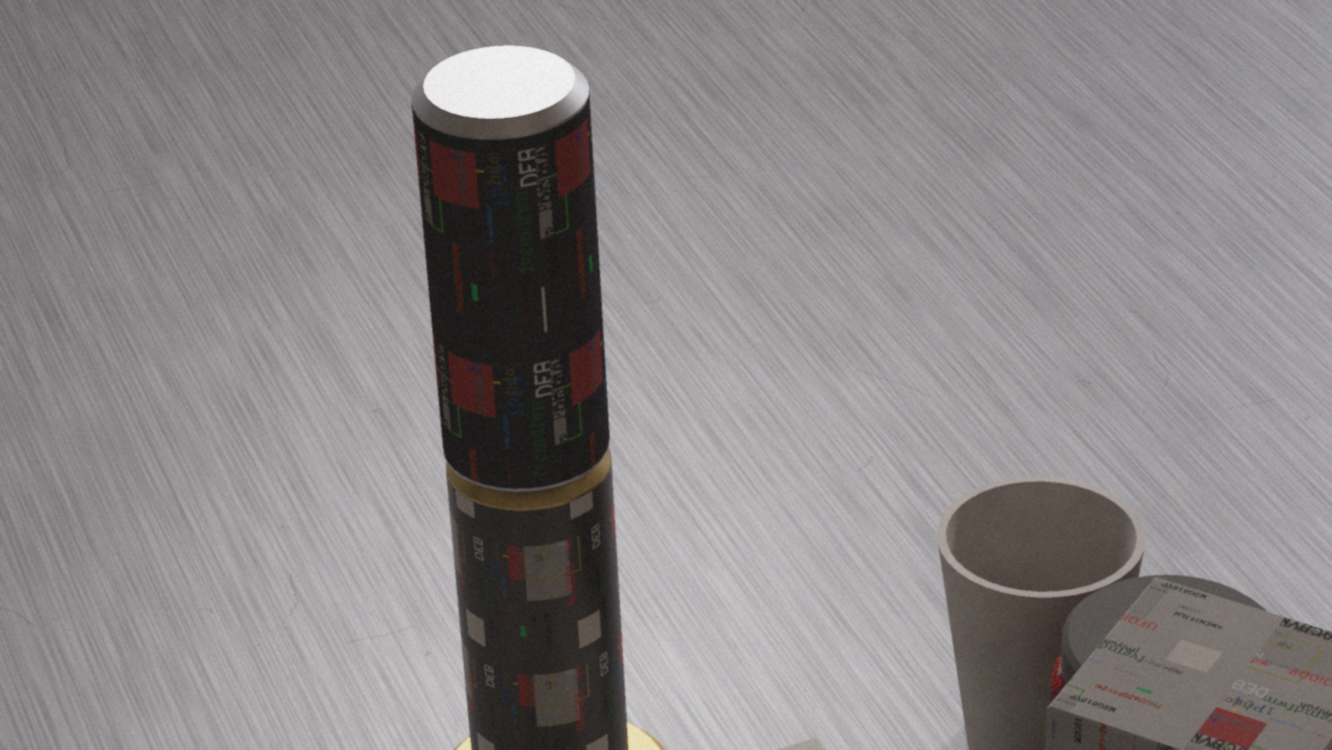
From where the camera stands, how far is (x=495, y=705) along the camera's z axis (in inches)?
45.25

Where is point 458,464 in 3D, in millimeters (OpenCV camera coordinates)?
(-65, 28, 1101)

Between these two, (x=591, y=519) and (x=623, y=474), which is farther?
(x=623, y=474)

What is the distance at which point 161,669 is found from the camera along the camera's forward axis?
1.311 metres

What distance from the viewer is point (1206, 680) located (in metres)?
0.954

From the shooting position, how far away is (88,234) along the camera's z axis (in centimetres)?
158.3

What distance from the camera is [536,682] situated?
44.81 inches

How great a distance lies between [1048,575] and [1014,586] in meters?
0.013

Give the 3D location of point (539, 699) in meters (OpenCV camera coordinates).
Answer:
(-0.041, 0.105, 1.142)

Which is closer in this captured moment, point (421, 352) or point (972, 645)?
point (972, 645)

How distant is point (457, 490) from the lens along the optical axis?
1112mm

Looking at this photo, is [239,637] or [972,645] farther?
[239,637]

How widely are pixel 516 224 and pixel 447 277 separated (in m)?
0.032

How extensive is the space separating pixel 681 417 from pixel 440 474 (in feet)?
0.338

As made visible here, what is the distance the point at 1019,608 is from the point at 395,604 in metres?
0.271

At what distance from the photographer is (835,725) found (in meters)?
1.266

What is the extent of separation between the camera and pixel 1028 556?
124.7cm
